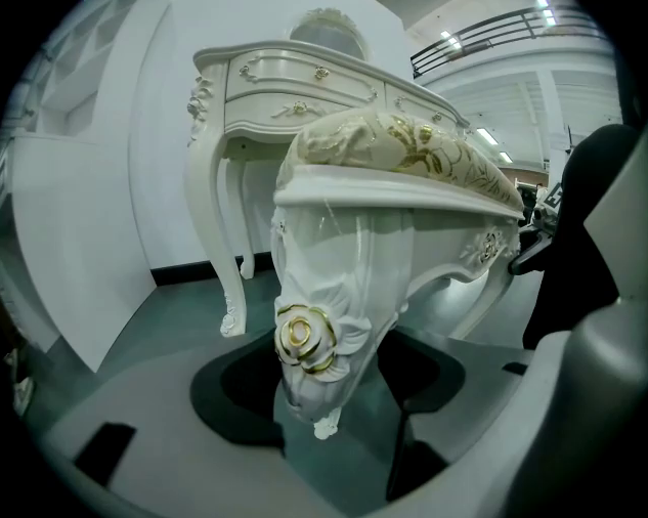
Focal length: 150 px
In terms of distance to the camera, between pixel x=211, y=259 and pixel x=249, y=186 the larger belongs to pixel x=249, y=186.
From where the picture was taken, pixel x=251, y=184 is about 61.1 centimeters away.
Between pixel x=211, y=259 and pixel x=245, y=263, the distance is 37.0 centimeters.
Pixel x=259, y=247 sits 74.6 centimeters from the camera.
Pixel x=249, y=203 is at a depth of 64.2 centimeters.
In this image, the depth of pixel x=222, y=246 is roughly 32.3 centimeters.
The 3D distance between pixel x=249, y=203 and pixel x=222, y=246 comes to 40.3 centimeters.
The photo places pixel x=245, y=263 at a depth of 68.1 centimeters.
